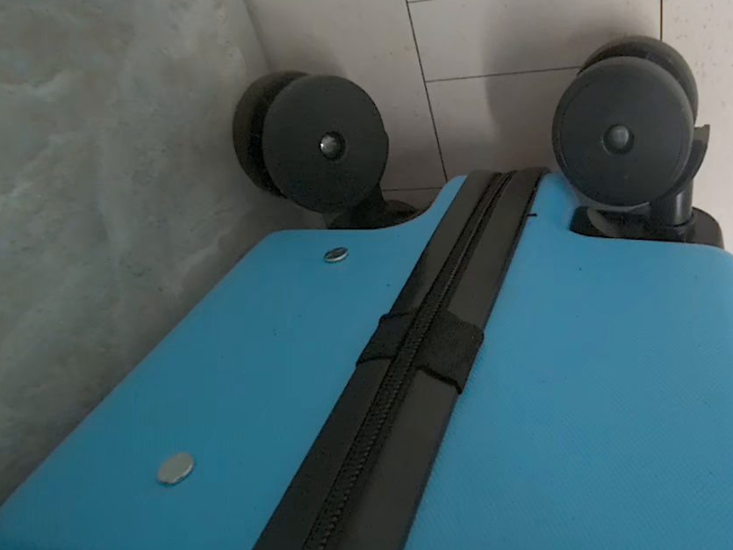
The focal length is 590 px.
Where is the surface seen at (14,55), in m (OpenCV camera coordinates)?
(-0.101, -0.062, 0.207)

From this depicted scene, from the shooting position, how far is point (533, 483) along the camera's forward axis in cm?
14.4

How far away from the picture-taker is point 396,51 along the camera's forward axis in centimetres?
30.1

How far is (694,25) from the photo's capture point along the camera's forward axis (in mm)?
238

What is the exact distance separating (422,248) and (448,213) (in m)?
0.024

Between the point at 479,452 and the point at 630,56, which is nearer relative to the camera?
the point at 479,452

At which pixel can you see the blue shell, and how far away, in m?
(576, 434), 0.152 m

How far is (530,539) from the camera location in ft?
0.435

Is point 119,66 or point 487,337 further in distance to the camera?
point 119,66

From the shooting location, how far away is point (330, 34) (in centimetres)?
31.0

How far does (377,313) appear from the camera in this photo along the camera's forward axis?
0.211 m

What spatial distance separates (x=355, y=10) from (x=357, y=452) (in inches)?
8.45

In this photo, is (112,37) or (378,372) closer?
(378,372)

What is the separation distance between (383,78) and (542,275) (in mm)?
150

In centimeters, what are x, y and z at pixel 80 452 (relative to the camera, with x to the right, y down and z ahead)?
(-7.9, 4.8, 19.5)

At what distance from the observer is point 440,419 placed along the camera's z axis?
16.5 centimetres

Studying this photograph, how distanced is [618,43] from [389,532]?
0.214 m

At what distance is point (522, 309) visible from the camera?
197 mm
